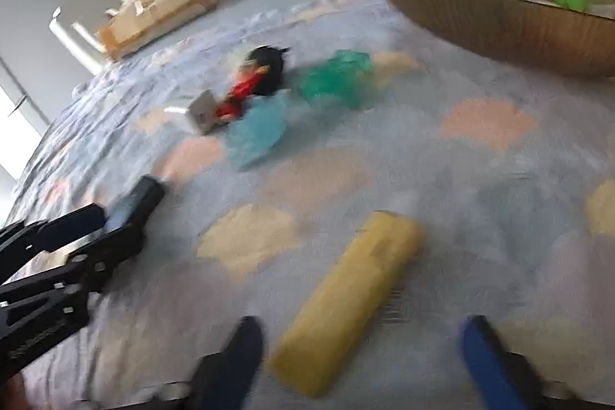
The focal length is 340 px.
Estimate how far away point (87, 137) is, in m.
0.274
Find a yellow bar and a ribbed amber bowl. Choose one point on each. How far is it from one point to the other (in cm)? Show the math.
Yellow bar: pixel (349, 312), depth ≈ 12.3 cm
Ribbed amber bowl: pixel (522, 20), depth ≈ 12.2 cm
Gap in the image plane ≈ 14.8 cm
Depth gap = 12.3 - 12.2 = 0.1 cm
Total distance = sqrt(gap in the image plane^2 + depth gap^2) = sqrt(14.8^2 + 0.1^2) = 14.8 cm
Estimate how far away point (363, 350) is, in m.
0.123
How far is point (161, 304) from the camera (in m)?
0.151
